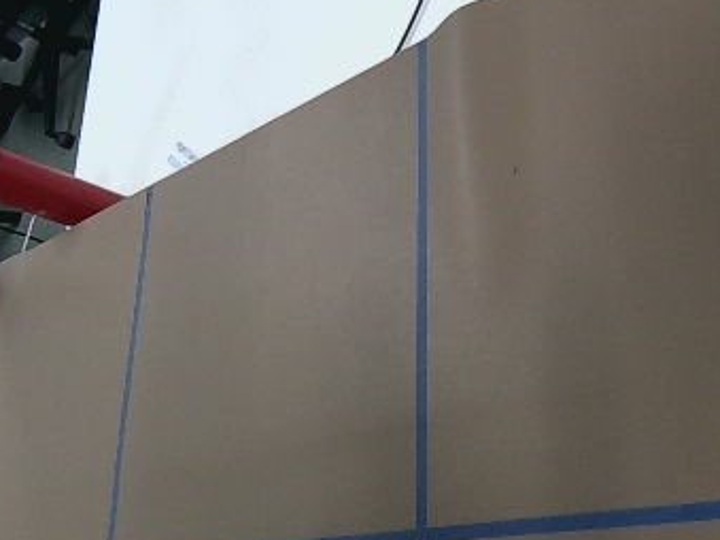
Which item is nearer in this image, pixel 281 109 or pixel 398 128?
pixel 398 128

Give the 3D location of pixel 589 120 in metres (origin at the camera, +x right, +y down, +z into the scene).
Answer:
(0.156, -0.102, 0.669)

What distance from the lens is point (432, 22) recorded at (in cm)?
98.7

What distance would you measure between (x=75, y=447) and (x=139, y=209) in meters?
0.27

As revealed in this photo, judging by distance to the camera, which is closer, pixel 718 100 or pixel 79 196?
pixel 718 100

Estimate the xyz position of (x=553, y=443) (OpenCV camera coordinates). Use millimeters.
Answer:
(122, 109, 618)

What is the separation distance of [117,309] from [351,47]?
382mm

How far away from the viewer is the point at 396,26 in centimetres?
102.7

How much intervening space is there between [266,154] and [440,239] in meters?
0.27

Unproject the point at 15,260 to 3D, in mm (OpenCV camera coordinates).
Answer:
(-455, -13, 1294)

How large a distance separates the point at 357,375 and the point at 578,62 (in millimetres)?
285

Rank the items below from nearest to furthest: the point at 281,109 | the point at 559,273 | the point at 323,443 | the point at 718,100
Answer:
the point at 718,100, the point at 559,273, the point at 323,443, the point at 281,109

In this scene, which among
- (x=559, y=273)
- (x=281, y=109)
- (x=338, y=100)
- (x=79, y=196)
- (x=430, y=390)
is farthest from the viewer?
(x=79, y=196)

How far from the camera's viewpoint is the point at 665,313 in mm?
587

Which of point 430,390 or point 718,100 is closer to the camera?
point 718,100

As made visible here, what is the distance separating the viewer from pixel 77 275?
3.792 ft

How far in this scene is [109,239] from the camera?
3.675 ft

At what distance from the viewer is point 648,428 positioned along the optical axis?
0.57 meters

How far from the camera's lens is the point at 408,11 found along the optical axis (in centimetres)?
102.0

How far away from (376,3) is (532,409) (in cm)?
57.8

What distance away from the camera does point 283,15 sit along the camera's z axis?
3.910 ft

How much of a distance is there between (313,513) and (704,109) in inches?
16.09

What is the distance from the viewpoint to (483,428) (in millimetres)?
661
